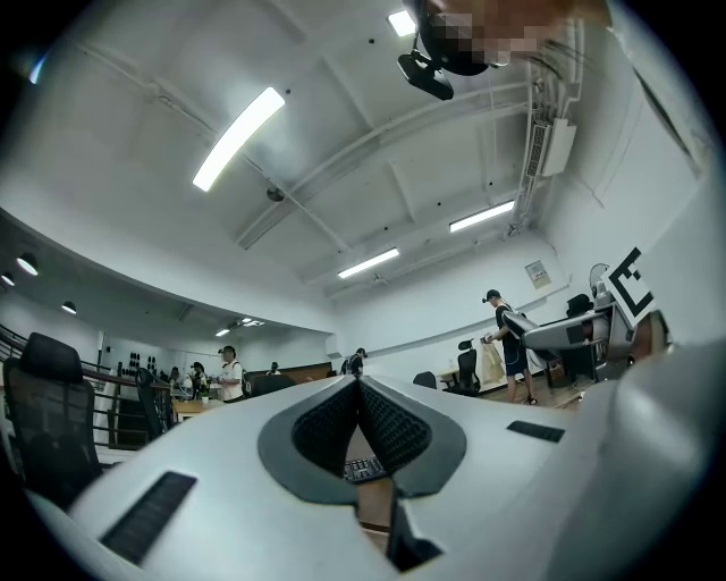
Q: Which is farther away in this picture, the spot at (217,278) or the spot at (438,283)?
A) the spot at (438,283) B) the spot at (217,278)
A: A)
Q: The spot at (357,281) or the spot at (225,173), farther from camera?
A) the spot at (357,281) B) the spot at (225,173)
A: A)
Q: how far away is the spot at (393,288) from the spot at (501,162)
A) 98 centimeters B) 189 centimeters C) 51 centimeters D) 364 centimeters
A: D)
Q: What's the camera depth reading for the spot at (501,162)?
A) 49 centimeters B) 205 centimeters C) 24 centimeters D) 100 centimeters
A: B)
